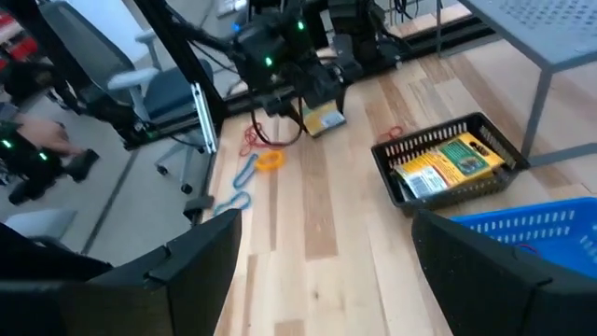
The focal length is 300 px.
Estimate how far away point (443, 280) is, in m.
0.09
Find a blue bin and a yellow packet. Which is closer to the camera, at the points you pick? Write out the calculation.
Blue bin: pixel (548, 228), depth ≈ 31.5 cm
Yellow packet: pixel (461, 161), depth ≈ 39.1 cm
Comparison: 31.5 < 39.1
Closer: blue bin
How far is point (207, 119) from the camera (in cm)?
65.7
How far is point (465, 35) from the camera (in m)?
0.61
